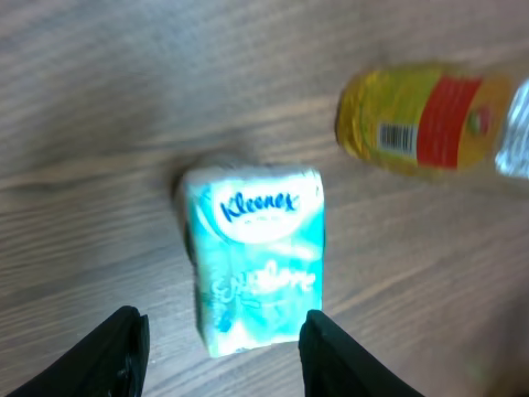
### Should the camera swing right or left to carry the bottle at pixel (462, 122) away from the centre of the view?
left

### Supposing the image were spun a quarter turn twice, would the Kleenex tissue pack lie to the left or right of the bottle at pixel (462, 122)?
right

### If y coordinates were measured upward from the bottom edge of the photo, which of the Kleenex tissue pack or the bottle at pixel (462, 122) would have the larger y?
the bottle

